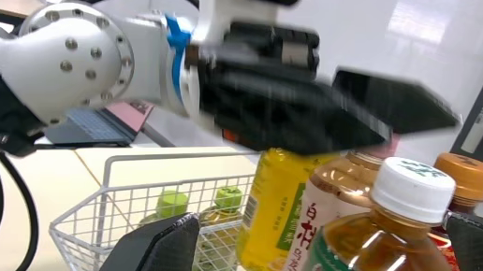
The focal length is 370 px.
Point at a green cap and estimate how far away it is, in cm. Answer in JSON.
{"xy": [173, 203], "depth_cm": 36.5}
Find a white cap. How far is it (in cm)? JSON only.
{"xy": [412, 189], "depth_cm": 12.8}
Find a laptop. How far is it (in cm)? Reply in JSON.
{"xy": [112, 122], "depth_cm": 111.2}
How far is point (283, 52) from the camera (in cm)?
17.9
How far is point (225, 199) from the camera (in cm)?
40.8
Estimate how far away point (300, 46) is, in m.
0.187
